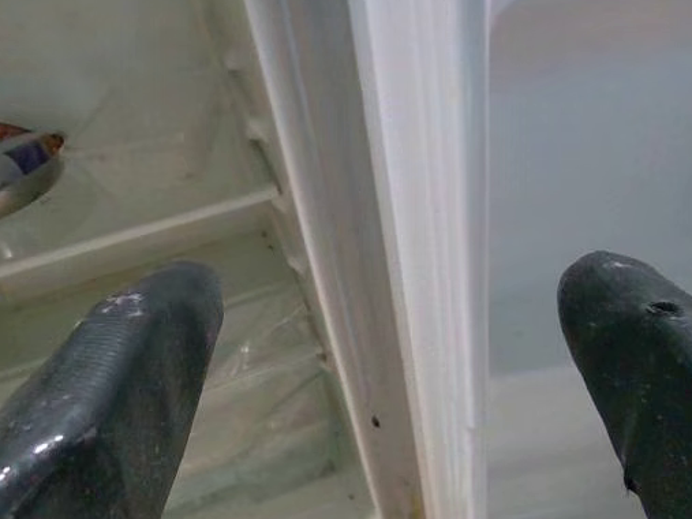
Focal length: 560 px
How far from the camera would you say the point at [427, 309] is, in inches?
10.8 in
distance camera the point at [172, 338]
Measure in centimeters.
7.7 cm
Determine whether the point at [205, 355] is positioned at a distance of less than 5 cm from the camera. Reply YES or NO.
NO
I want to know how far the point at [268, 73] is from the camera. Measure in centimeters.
25.9 cm
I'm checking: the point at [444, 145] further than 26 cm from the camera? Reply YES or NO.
NO
